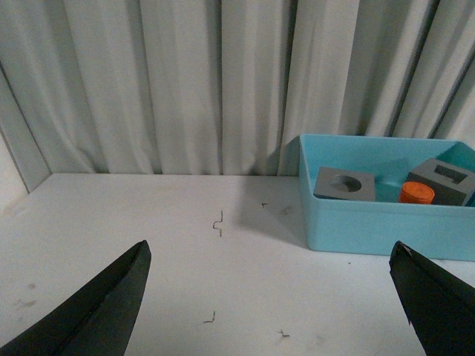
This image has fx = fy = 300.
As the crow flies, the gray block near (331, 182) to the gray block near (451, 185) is 19.3 centimetres.
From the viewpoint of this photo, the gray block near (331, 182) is 48.0 centimetres away.
